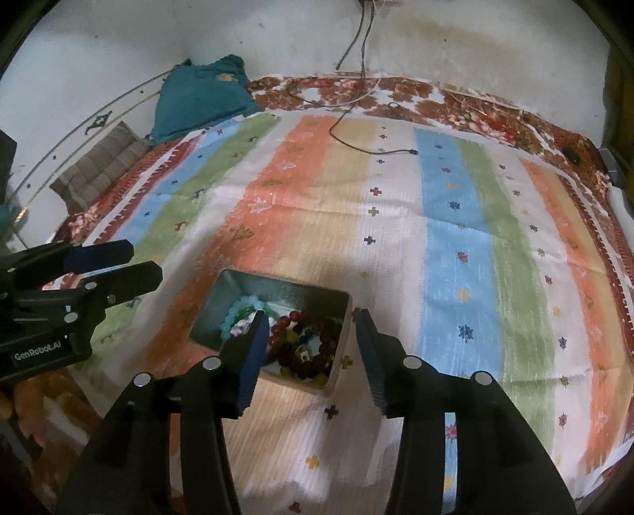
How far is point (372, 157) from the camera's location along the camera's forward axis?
47.1 centimetres

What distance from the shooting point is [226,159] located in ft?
1.69

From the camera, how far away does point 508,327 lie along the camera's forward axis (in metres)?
0.23

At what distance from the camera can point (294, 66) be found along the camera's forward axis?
81.0 cm

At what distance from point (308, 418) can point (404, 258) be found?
0.23 meters

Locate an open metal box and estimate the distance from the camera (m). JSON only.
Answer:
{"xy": [214, 309], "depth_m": 0.241}

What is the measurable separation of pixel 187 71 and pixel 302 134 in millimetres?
806

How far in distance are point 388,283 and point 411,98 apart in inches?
28.96

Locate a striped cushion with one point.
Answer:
[99,166]

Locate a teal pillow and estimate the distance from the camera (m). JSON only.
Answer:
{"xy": [198, 99], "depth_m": 0.671}

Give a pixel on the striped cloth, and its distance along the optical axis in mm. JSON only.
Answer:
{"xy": [396, 222], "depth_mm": 350}

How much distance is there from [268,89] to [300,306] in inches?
36.07

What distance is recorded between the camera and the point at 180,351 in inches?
9.74

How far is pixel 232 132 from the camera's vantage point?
61.0 cm

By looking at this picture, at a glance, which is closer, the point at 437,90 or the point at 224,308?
the point at 224,308

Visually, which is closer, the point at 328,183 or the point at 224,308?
the point at 224,308

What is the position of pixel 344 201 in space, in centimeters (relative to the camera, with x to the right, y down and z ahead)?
(4.6, -9.4, 38.9)

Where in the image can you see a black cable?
[413, 152]

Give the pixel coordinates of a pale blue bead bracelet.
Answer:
(238, 313)

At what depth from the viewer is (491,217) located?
346 mm

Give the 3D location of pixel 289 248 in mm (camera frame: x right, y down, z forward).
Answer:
(-39, -15, 341)

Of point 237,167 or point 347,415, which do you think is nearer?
point 347,415

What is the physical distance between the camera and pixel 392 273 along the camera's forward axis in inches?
11.86
